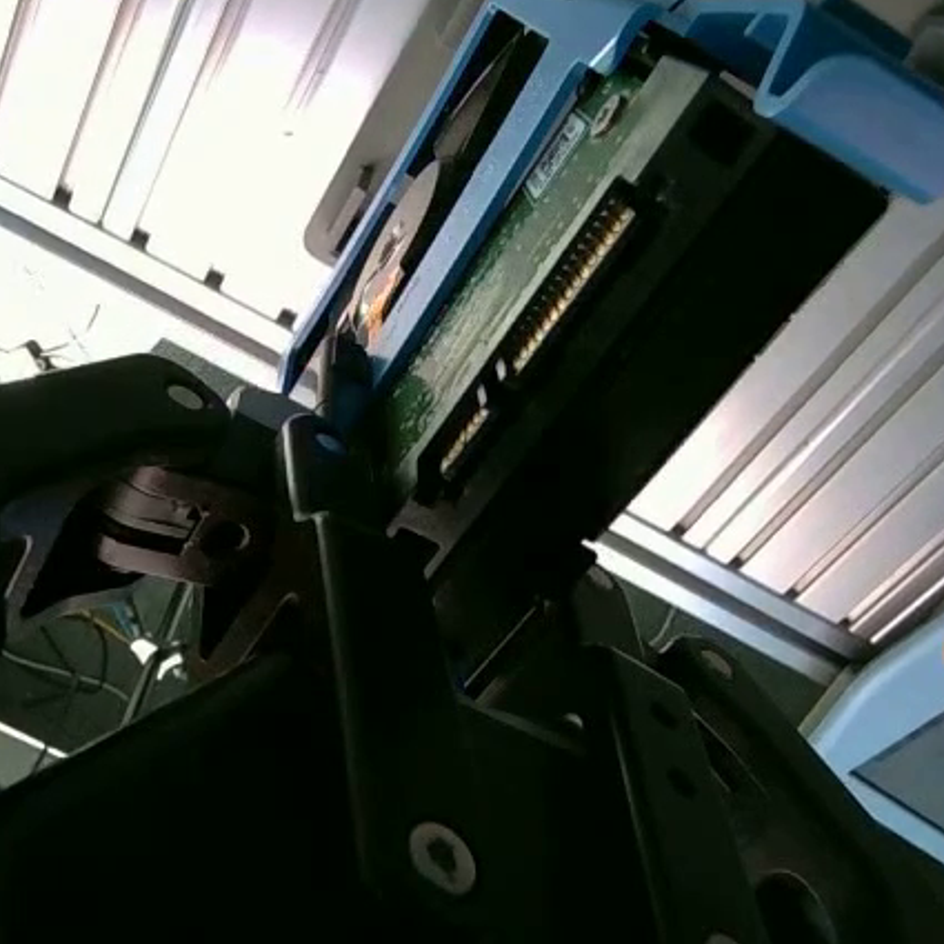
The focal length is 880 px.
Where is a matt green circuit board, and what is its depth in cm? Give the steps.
Position in the image: (616, 132)
Edges: (395, 479), (667, 57)
Size in pixels = √((667 - 395)² + (479 - 57)²) = 502 px
Real size ≈ 6.4 cm
Depth = focal length × real size / size in pixels = 880 × 6.4 / 502 = 11.2 cm
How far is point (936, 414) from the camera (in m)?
0.431
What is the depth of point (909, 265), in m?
0.395
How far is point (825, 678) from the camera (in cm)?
52.0
